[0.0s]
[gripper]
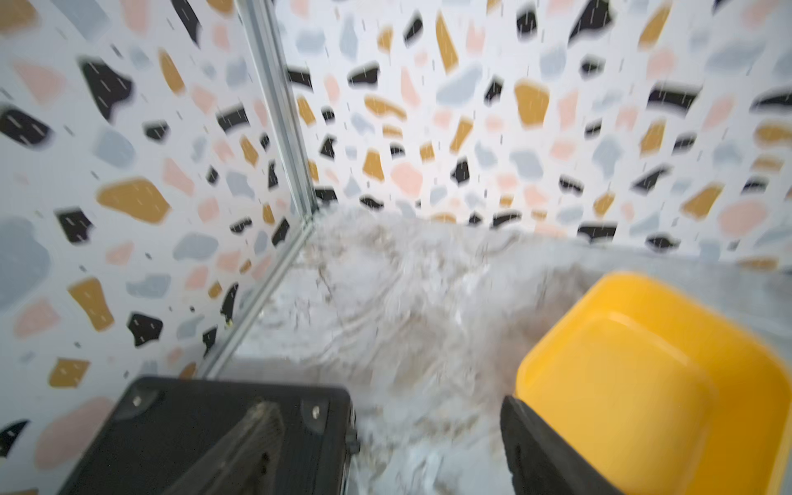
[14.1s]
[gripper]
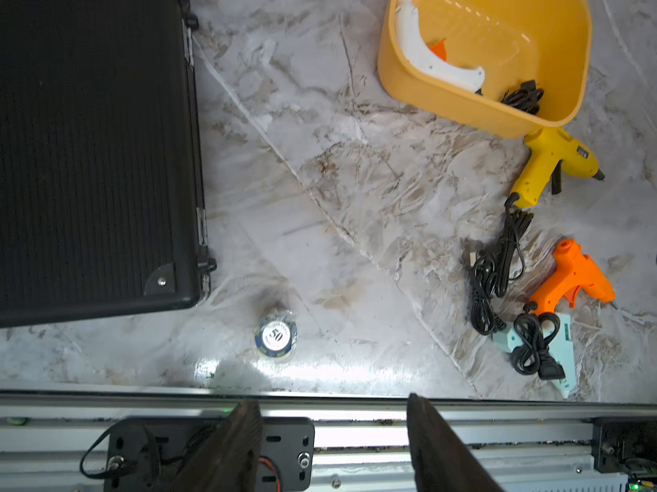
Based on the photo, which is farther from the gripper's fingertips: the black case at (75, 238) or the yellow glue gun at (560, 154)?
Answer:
yellow glue gun
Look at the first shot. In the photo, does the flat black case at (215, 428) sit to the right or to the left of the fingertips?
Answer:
left
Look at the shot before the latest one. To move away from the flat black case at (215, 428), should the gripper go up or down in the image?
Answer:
up
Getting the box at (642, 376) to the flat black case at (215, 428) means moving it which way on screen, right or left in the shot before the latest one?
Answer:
left
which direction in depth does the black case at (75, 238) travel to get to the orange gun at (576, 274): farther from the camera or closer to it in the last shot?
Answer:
farther
